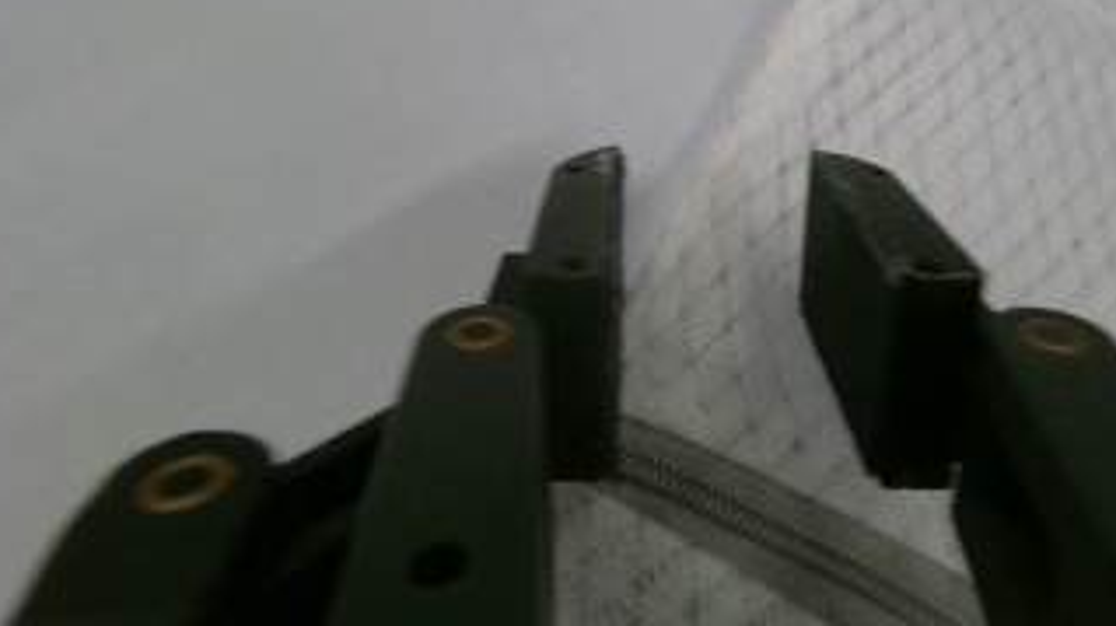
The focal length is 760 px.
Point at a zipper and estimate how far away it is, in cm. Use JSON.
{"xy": [844, 571], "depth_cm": 9.0}
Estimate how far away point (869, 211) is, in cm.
8.5
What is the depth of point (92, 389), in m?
0.099
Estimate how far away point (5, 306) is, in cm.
10.0
